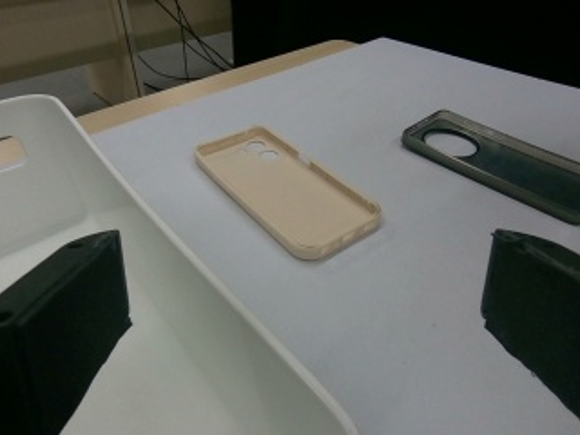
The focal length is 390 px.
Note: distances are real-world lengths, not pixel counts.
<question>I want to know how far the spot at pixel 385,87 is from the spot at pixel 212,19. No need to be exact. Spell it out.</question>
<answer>One hundred fifty-one centimetres.</answer>
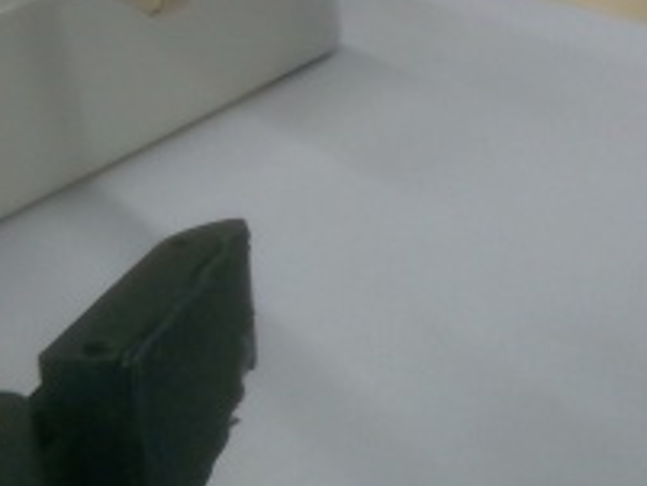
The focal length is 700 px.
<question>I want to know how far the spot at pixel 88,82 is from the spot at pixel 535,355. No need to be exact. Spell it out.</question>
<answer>Twenty-five centimetres.</answer>
